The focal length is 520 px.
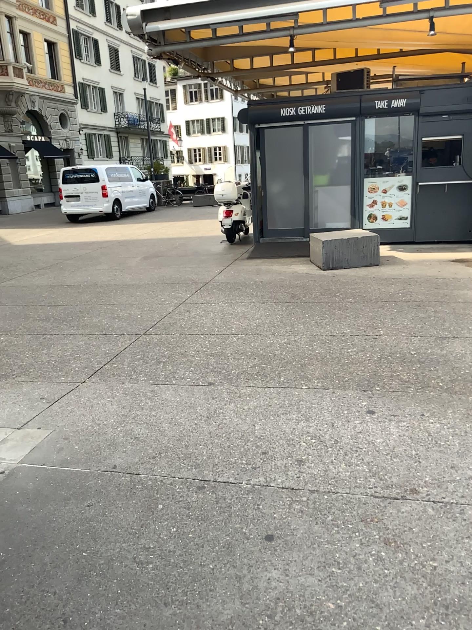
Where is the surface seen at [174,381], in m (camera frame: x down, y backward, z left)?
(0.52, -3.68, 0.42)

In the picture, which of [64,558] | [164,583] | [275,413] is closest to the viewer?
[164,583]

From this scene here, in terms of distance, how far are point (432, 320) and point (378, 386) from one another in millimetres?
1522

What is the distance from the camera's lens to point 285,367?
381cm

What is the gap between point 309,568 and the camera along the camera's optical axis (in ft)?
6.25

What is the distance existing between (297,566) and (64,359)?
2.92 meters

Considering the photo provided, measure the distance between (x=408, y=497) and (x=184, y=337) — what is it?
2684 millimetres

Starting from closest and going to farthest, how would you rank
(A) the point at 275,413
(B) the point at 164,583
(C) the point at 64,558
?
(B) the point at 164,583, (C) the point at 64,558, (A) the point at 275,413

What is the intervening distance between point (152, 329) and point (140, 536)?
9.39 ft

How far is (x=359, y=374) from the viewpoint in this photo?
3.58 metres

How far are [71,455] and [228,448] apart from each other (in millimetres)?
830

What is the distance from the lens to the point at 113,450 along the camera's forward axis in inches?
110

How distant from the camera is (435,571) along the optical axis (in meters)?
1.86

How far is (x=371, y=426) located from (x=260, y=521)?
98 centimetres

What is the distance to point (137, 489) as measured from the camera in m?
2.43

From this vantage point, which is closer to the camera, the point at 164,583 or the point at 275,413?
the point at 164,583

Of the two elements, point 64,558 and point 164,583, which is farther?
point 64,558

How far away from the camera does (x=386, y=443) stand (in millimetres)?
2691

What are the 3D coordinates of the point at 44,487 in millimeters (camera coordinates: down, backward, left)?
(851, -2488, 906)

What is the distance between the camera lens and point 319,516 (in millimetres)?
2176

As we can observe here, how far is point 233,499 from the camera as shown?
7.62 feet

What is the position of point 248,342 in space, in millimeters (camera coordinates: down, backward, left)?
(283, -4367, -111)
